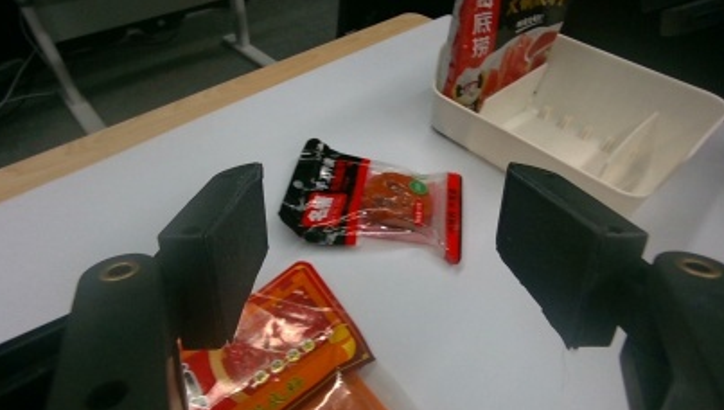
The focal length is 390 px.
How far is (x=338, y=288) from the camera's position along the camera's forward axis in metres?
0.29

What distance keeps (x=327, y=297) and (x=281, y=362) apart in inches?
2.12

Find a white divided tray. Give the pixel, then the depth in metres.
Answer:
[696,105], 0.359 metres

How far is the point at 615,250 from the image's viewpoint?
0.236 feet

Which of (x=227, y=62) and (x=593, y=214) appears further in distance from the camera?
(x=227, y=62)

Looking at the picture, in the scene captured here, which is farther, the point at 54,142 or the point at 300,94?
the point at 54,142

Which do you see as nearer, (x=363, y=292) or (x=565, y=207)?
(x=565, y=207)

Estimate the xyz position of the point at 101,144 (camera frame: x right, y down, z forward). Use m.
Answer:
(-0.274, -0.063, 0.403)

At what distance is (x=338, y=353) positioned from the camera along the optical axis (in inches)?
9.66

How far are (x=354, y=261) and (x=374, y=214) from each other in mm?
41

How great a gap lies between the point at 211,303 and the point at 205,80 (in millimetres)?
1852

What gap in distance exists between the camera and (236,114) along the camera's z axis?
435 mm

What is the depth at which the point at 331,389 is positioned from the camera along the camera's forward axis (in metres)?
0.23

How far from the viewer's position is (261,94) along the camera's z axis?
0.47 metres

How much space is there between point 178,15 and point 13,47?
0.73 metres

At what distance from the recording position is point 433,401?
9.48 inches

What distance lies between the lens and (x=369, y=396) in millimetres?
236

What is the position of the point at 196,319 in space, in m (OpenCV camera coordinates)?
(-0.033, 0.023, 0.078)

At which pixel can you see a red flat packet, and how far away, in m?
(275,347), 0.248 m

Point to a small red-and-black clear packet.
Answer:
(374, 202)

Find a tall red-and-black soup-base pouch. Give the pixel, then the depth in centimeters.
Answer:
[503, 38], 37.5 centimeters
